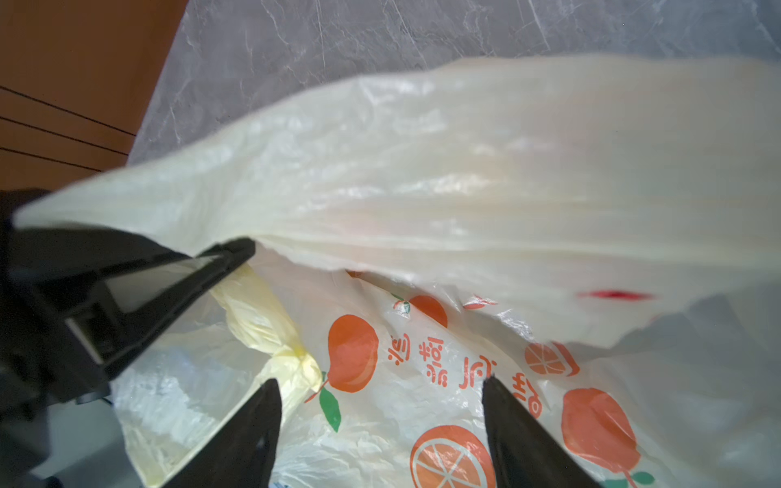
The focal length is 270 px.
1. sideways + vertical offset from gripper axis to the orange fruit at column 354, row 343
0.021 m to the left / 0.088 m down
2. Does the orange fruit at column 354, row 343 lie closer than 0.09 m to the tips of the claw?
No
